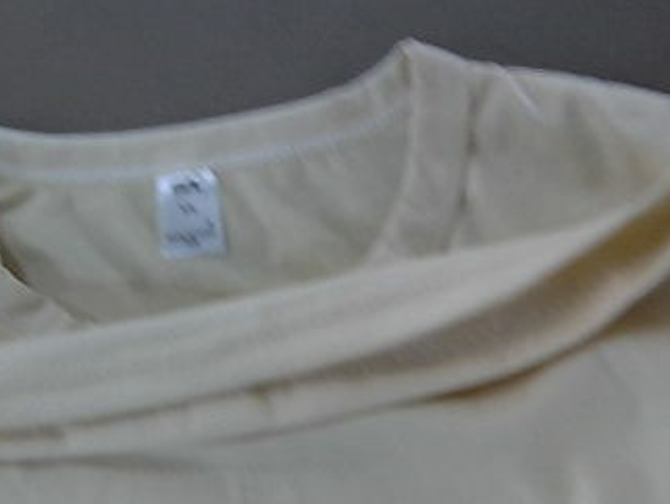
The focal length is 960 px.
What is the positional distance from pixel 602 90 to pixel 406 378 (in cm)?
10.5

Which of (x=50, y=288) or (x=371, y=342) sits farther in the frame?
(x=50, y=288)

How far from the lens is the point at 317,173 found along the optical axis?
31.0 cm

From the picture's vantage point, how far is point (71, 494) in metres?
0.32

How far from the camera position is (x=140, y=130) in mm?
328

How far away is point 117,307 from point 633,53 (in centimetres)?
18.4

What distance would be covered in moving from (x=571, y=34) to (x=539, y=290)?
0.08m

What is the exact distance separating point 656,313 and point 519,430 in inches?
2.13

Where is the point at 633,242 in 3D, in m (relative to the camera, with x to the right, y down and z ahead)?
(0.087, -0.003, 0.273)

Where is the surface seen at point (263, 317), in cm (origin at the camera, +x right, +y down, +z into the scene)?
(-2.2, 2.1, 30.7)

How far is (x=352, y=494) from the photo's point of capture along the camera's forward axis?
0.30 m

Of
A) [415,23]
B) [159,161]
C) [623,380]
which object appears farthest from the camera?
[159,161]

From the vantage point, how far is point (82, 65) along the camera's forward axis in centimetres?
33.6

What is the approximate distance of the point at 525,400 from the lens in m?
0.29

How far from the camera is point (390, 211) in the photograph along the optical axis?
302 millimetres

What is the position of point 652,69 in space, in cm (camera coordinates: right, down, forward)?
(9.5, -5.5, 28.2)

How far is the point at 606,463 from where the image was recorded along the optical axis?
276 millimetres

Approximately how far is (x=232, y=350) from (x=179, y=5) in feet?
0.38

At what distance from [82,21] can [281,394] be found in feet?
0.47

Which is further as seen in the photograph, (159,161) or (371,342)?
(159,161)

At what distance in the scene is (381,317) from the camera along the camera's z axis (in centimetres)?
29.3

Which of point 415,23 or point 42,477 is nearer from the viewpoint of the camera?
point 415,23

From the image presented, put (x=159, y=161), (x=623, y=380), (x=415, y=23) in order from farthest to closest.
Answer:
(x=159, y=161) → (x=415, y=23) → (x=623, y=380)
